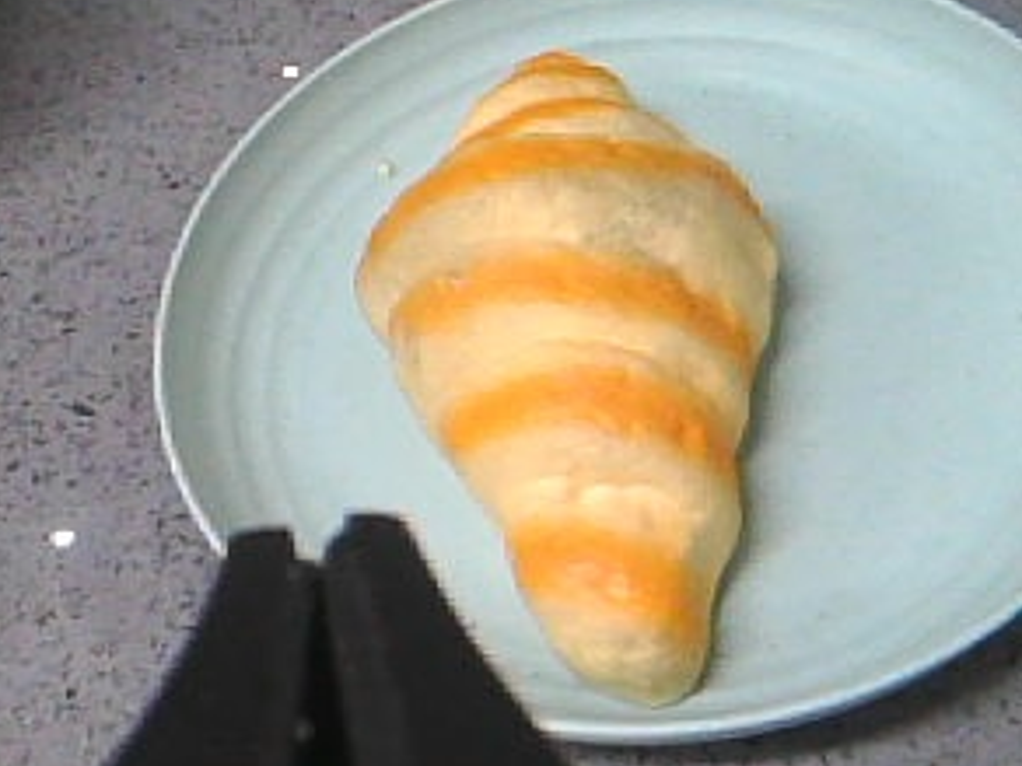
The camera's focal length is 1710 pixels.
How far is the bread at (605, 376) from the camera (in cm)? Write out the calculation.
Actual size ≈ 7.4 cm
Endpoints: (455, 464), (776, 278)
Apparent size = √((776 - 455)² + (464 - 278)²) = 371 px
Depth = focal length × actual size / apparent size = 1710 × 7.4 / 371 = 34.1 cm
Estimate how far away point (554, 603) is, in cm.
30.3
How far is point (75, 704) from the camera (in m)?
0.34
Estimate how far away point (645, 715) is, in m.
0.30
